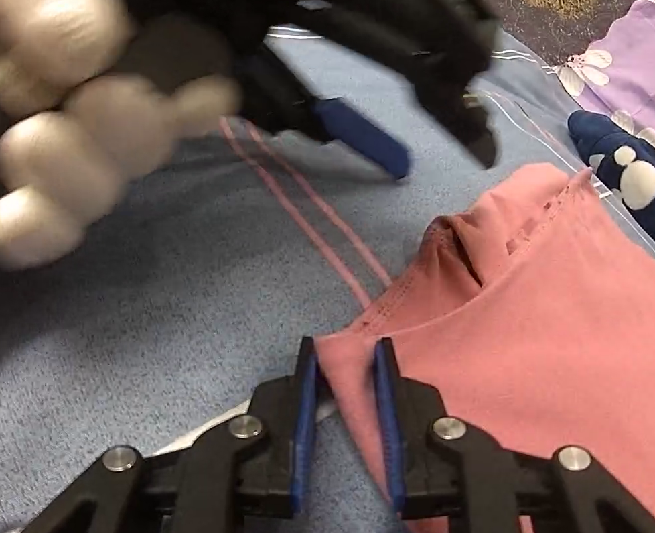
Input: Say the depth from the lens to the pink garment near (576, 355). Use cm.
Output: Looks like 15.8 cm.
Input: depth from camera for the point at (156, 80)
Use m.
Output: I'd estimate 0.088 m.
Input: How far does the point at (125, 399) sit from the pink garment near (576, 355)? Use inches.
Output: It comes to 6.9 in.
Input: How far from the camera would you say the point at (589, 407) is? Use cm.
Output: That's 13.9 cm.
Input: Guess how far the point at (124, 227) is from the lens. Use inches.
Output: I'd estimate 5.5 in.
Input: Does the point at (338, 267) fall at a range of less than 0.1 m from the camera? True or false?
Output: False.
